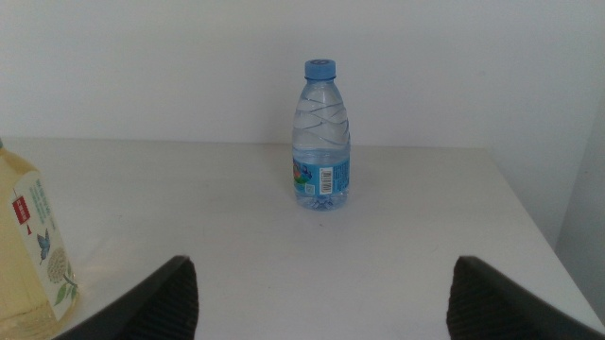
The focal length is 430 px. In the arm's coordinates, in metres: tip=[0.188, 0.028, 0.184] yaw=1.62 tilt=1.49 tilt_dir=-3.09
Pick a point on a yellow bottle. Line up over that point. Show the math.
Yellow bottle: at (27, 255)
Where the gripper would land: below the picture
Error right in the picture ≈ -0.201 m
Error up in the picture ≈ 0.153 m
Picture right, in the arm's axes = (cos(yaw), sin(yaw)) = (cos(1.62), sin(1.62)) = (-0.049, 0.999)
Picture up, in the arm's axes = (-sin(yaw), cos(yaw)) = (-0.999, -0.049)
Move = error right * picture right + error up * picture up = -0.201 * (-0.049, 0.999) + 0.153 * (-0.999, -0.049) = (-0.143, -0.208) m
New position = tip + move = (0.188, 0.028) + (-0.143, -0.208) = (0.045, -0.180) m
Length of the move = sqrt((-0.143)^2 + (-0.208)^2) = 0.252 m
Lined up to begin with (within 0.02 m)? 0.252 >= 0.02, so no
